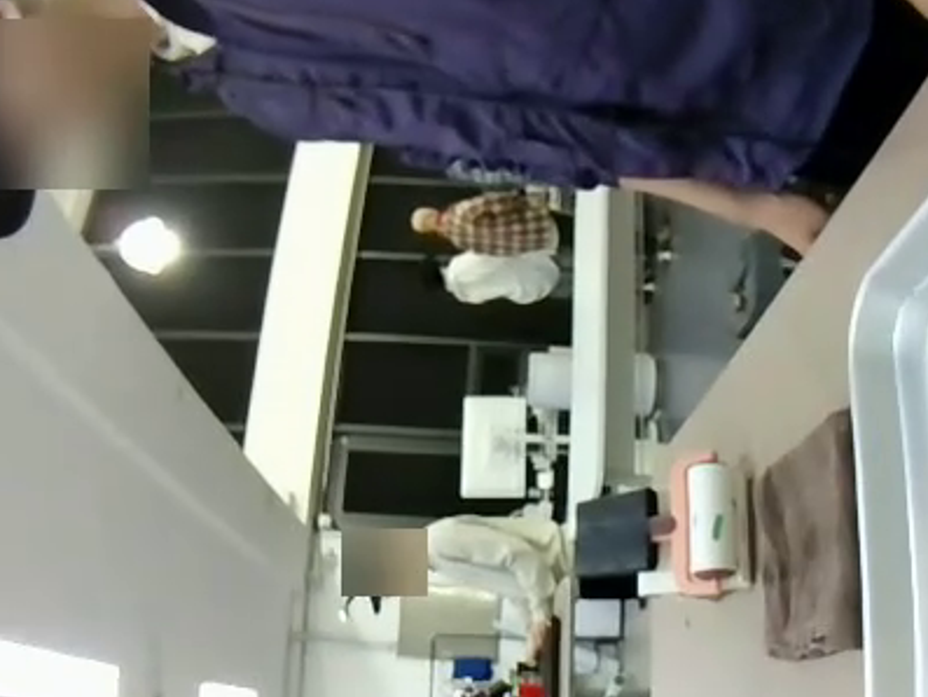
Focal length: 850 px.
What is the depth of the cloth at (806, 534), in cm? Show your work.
Real size ~ 15.8 cm
Endpoints: (801, 443), (814, 656)
Apparent size = sqrt((814 - 801)**2 + (656 - 443)**2) = 213 px
Distance from the camera = focal length * real size / apparent size = 850 * 15.8 / 213 = 63.1 cm
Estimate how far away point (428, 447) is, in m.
6.338
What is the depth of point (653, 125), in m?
0.635
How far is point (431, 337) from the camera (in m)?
6.441
